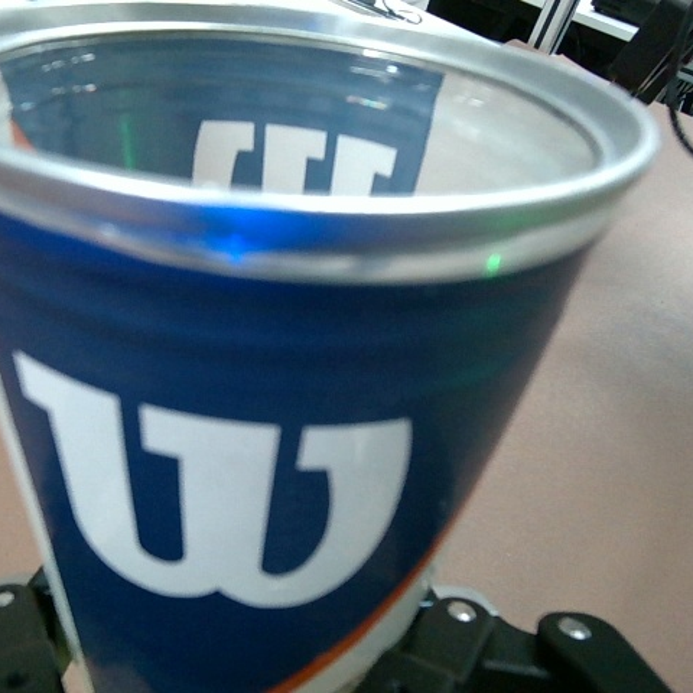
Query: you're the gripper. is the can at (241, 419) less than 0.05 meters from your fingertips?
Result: no
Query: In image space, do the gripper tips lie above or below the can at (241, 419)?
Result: below
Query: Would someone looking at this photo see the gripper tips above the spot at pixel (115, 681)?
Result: yes
